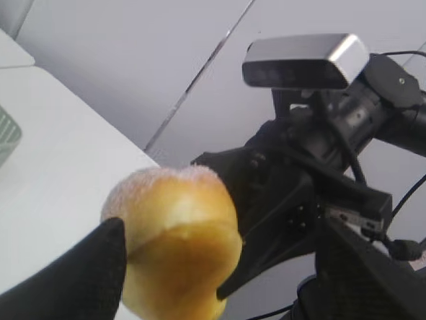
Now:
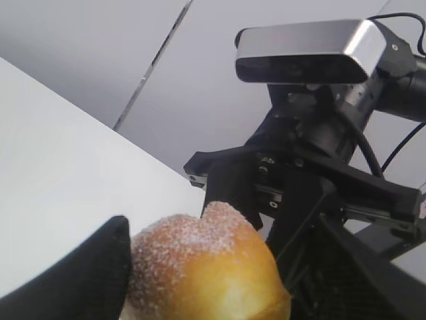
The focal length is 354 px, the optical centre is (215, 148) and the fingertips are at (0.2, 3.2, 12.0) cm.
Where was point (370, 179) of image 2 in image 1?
[346, 180]
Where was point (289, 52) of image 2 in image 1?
[284, 57]
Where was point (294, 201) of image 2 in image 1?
[272, 189]
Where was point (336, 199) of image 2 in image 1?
[313, 194]
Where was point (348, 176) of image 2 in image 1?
[326, 175]
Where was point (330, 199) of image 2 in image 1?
[305, 192]
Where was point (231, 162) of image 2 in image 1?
[227, 157]
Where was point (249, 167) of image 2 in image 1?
[243, 162]
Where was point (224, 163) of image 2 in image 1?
[222, 158]
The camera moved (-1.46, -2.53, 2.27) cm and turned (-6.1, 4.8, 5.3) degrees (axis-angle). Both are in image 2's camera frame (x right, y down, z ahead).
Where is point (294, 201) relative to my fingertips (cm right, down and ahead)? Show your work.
Same point in image 1: (272, 189)
Lens distortion: small
Corrected for the turn = (272, 189) rotated by (6.1, -4.8, -5.3) degrees = (243, 147)
Shift in y = 147 − 201 = -54 px
Pixels from centre = 147 − 148 = -1 px
Depth = (focal length × move down − pixels from centre × move ahead) ÷ shift = (354 × (-2.53) − (-1) × 2.27) ÷ (-54) = (-895.62 − (-2.27)) ÷ (-54) = -893.35 ÷ (-54) = 16.5 cm
Right of the camera = (x − centre x) × depth ÷ focal length = (294 − 215) × 16.5 ÷ 354 = 3.7 cm
Down from the camera = (y − centre y) × depth ÷ focal length = (201 − 148) × 16.5 ÷ 354 = 2.5 cm
Offset = (right, down, depth) − fingertips = (3.7, 2.5, 16.5) − (0.2, 3.2, 12.0) = (3.5, -0.7, 4.5) cm
If I closed now, would that point be between the fingertips? no
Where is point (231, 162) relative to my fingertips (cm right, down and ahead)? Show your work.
Same point in image 1: (227, 157)
Lens distortion: small
Corrected for the turn = (227, 157) rotated by (6.1, -4.8, -5.3) degrees = (196, 119)
Shift in y = 119 − 162 = -43 px
Pixels from centre = 119 − 148 = -29 px
Depth = (focal length × move down − pixels from centre × move ahead) ÷ shift = (354 × (-2.53) − (-29) × 2.27) ÷ (-43) = (-895.62 − (-65.83)) ÷ (-43) = -829.79 ÷ (-43) = 19.3 cm
Right of the camera = (x − centre x) × depth ÷ focal length = (231 − 215) × 19.3 ÷ 354 = 0.9 cm
Down from the camera = (y − centre y) × depth ÷ focal length = (162 − 148) × 19.3 ÷ 354 = 0.8 cm
Offset = (right, down, depth) − fingertips = (0.9, 0.8, 19.3) − (0.2, 3.2, 12.0) = (0.7, -2.4, 7.3) cm
If I closed now, would that point be between the fingertips? no
